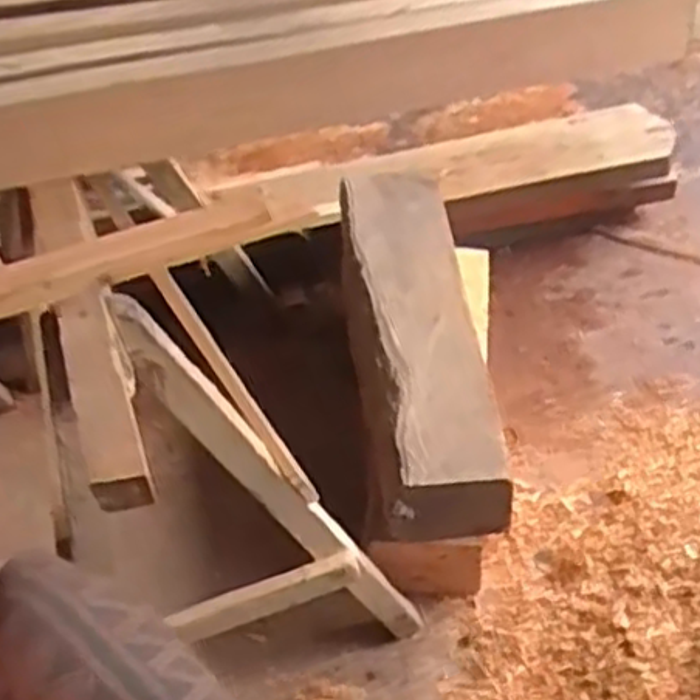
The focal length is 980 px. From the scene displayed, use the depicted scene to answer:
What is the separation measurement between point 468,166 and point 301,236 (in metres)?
0.42

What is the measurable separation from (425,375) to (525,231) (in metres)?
0.72

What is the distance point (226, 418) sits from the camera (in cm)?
125.0

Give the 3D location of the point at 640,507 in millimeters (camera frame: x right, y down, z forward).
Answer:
(538, 290, 1750)

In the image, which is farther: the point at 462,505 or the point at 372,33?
the point at 462,505

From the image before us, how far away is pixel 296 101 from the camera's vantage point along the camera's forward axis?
122.5 cm

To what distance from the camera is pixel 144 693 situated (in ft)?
1.07

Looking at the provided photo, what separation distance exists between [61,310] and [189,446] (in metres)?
0.93

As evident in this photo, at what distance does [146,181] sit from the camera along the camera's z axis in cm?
221.0

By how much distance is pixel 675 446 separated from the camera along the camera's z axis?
1.86 m

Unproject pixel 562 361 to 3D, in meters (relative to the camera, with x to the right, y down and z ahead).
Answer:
(0.452, 0.024, 2.052)

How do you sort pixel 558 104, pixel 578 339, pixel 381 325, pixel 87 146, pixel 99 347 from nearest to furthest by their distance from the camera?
pixel 99 347, pixel 87 146, pixel 381 325, pixel 578 339, pixel 558 104

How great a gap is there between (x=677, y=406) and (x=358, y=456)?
27.14 inches

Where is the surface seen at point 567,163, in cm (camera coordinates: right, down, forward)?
(47.6, -40.4, 215.0)

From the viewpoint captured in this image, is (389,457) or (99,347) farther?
(389,457)

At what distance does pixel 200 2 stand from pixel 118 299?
39.2 cm

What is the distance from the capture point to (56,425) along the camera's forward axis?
1191 mm

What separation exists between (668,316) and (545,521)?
61.0 cm

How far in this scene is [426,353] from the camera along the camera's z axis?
66.11 inches

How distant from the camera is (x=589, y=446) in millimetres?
1882

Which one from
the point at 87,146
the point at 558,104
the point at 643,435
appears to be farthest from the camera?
the point at 558,104

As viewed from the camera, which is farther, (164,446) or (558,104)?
(558,104)

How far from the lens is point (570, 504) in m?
1.79
